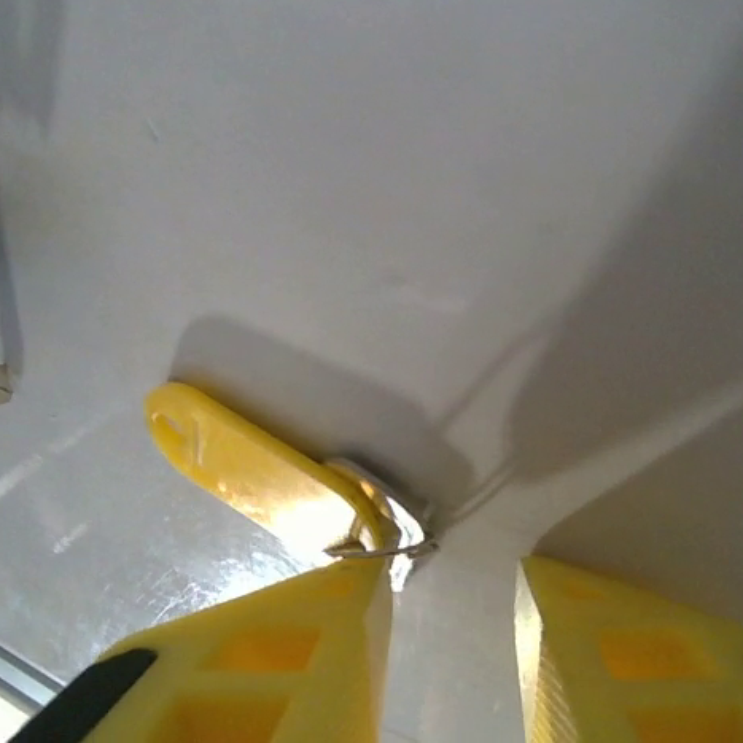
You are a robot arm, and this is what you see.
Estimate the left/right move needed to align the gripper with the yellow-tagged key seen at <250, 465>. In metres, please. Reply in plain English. The side offset from the fingertips to the yellow-tagged key seen at <250, 465> works out to 0.03 metres left.
